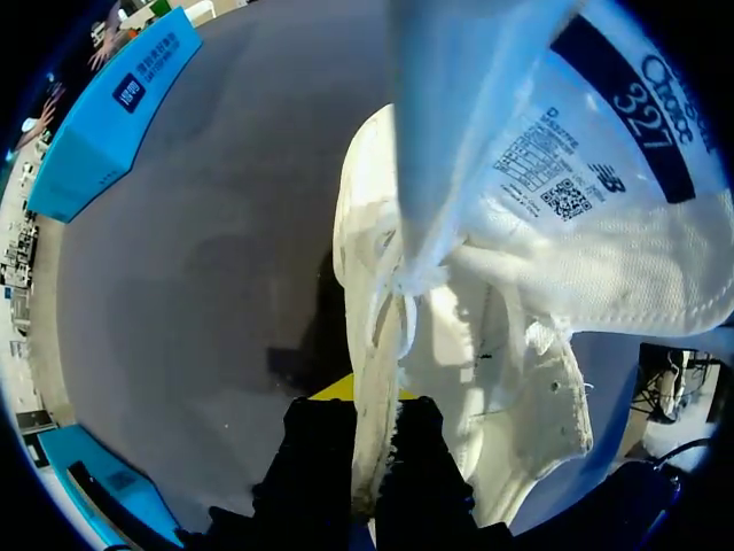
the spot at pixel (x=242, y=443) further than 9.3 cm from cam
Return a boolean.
True
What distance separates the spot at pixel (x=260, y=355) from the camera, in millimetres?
153 mm
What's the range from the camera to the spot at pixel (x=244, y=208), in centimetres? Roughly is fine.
17 cm
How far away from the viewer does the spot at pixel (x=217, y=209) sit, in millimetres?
167 mm
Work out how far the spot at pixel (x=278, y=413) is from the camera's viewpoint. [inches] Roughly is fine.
6 in
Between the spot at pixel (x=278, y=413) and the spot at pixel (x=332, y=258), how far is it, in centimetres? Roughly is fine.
12 cm
